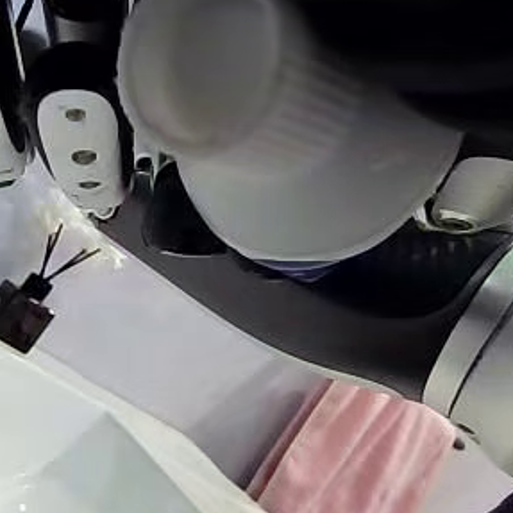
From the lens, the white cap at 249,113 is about 0.061 m away.
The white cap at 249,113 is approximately 0.046 m in width.
